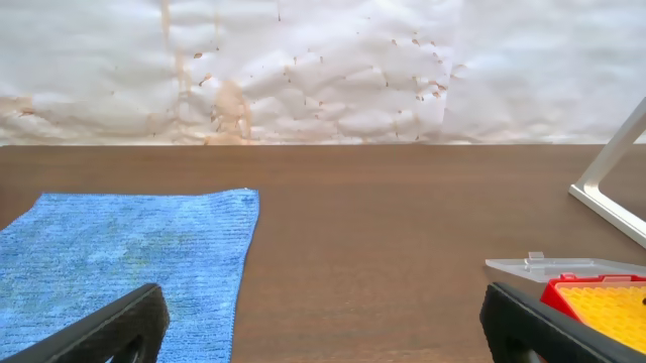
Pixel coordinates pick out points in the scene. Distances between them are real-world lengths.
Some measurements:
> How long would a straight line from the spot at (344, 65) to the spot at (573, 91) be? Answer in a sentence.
The straight-line distance between the spot at (344, 65) and the spot at (573, 91) is 0.433 metres.
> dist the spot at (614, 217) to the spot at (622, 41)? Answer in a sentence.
The real-world distance between the spot at (614, 217) and the spot at (622, 41) is approximately 0.366 metres.
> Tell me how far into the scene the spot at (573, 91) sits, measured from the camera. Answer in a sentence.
The estimated depth of the spot at (573, 91) from the camera is 0.603 metres.
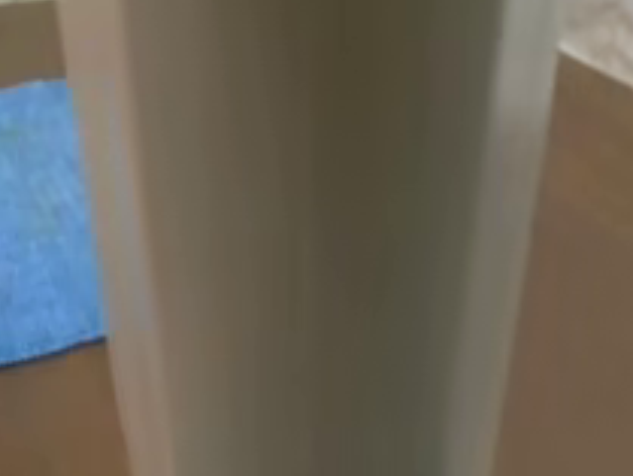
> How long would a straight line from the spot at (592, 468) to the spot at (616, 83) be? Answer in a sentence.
The straight-line distance between the spot at (592, 468) and the spot at (616, 83) is 0.399 metres.
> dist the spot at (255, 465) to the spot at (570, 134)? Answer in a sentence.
The real-world distance between the spot at (255, 465) and the spot at (570, 134) is approximately 0.594 metres.
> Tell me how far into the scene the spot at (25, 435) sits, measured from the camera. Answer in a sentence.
The estimated depth of the spot at (25, 435) from the camera is 0.383 metres.
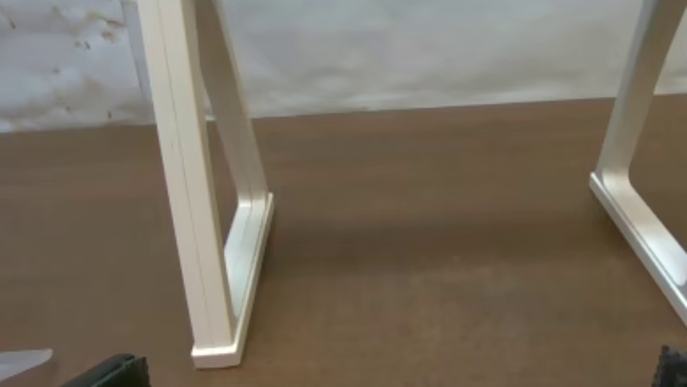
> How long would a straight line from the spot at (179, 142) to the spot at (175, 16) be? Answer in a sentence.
The straight-line distance between the spot at (179, 142) and the spot at (175, 16) is 0.061 metres.
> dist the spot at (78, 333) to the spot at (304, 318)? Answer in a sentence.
The real-world distance between the spot at (78, 333) and the spot at (304, 318) is approximately 0.139 metres.
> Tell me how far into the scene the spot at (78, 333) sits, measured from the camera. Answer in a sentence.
The estimated depth of the spot at (78, 333) from the camera is 0.377 metres.
